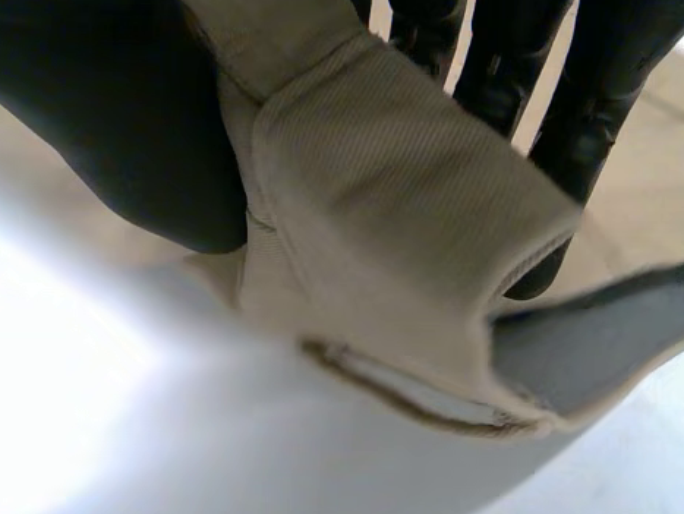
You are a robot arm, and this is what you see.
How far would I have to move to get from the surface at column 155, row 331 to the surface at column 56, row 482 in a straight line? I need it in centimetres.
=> 5.2
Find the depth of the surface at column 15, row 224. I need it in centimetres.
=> 19.2
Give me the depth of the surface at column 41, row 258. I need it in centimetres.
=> 18.7
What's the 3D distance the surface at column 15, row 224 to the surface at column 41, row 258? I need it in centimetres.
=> 1.6
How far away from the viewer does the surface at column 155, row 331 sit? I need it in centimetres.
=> 18.4
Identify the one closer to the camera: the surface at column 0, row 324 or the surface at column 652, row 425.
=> surface at column 0, row 324
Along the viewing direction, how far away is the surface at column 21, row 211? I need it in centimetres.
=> 19.4
